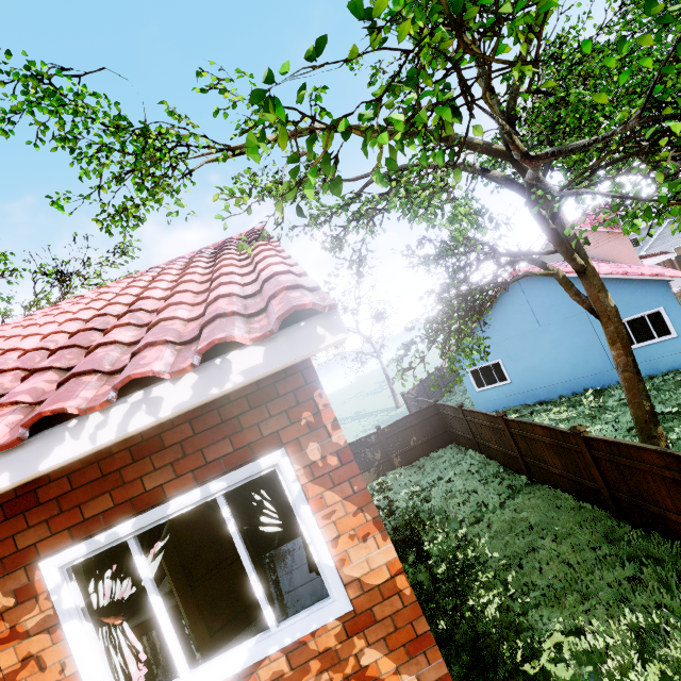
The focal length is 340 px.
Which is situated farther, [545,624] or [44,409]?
[545,624]

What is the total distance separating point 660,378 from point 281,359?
61.1ft

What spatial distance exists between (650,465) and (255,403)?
8140mm

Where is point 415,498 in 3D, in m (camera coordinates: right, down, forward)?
(3.00, 6.33, 13.63)

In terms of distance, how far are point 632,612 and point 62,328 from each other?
10372mm

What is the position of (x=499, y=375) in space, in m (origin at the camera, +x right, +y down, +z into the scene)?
(8.94, 1.94, 19.14)

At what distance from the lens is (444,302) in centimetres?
973

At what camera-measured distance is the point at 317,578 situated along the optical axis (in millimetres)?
4641

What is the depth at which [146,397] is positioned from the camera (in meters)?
2.21

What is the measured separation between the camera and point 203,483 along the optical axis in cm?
277

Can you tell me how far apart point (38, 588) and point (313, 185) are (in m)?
3.62

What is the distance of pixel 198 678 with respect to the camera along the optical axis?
2.62 meters

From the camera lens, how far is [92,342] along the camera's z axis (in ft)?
11.6

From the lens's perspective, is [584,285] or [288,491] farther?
[584,285]

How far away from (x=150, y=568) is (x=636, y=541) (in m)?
9.46

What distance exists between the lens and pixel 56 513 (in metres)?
2.66

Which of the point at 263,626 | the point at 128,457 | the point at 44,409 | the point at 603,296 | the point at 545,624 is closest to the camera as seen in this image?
the point at 44,409

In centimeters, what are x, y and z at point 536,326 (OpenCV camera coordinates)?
(1010, -74, 1752)

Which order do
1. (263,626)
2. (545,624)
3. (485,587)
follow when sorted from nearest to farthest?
(263,626)
(545,624)
(485,587)

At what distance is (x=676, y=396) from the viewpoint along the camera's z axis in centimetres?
1270

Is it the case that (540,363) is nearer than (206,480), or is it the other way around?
(206,480)

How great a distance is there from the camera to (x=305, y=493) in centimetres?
283

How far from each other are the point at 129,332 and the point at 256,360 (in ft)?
5.81
